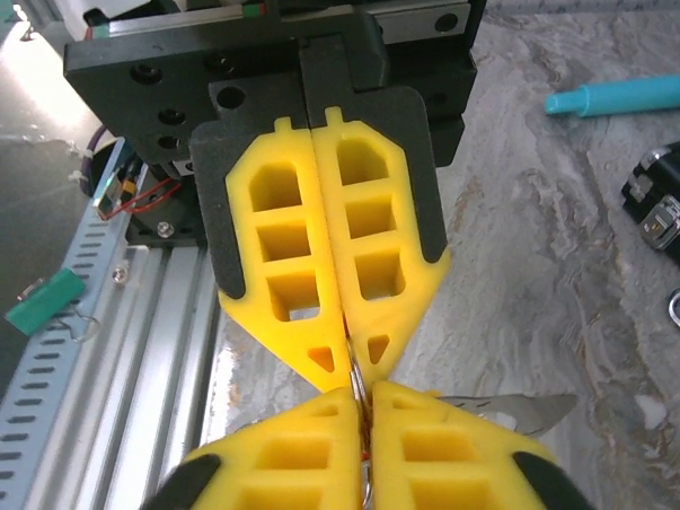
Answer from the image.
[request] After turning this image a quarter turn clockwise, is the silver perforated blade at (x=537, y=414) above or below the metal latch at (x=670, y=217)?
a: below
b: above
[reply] b: above
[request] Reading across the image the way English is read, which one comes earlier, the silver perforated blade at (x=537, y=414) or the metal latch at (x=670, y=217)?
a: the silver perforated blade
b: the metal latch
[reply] a: the silver perforated blade
